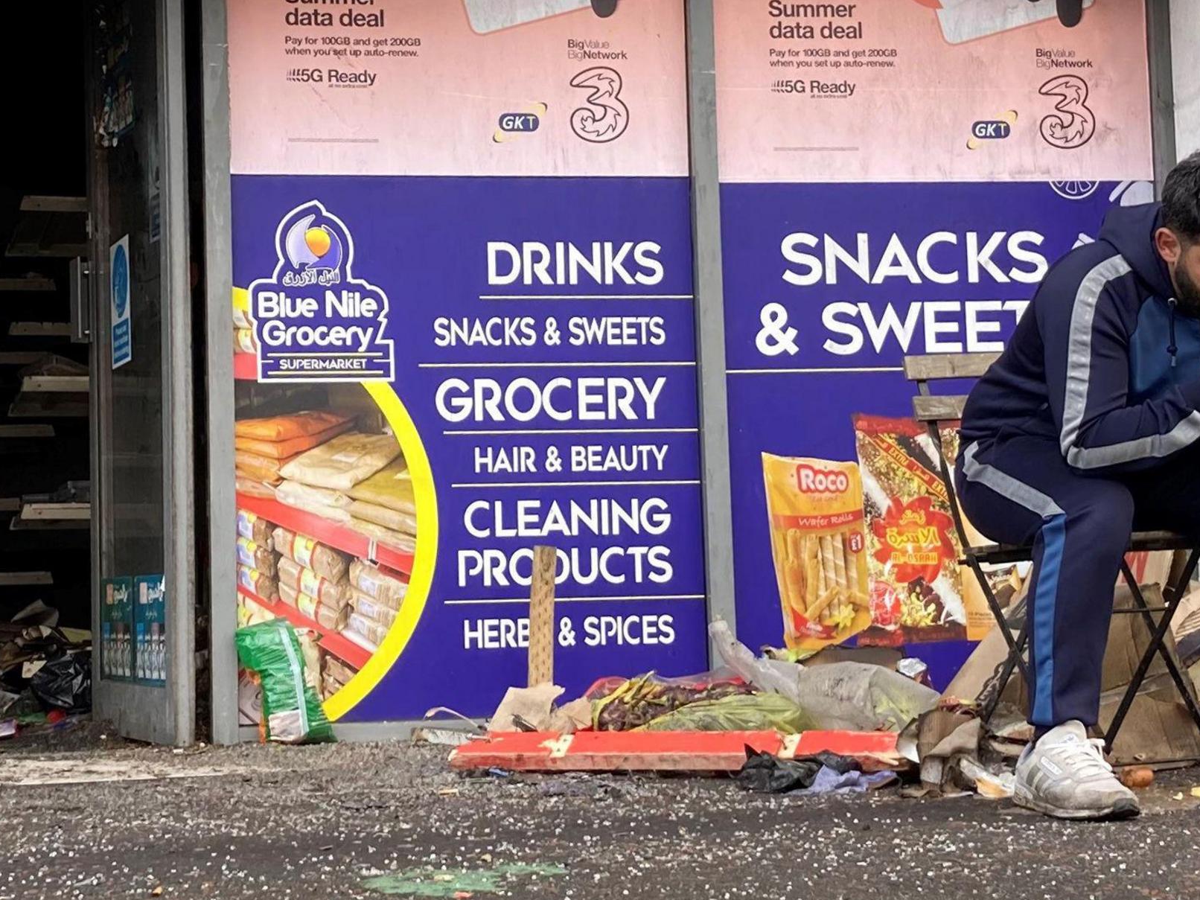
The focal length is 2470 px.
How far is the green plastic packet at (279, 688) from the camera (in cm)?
693.4
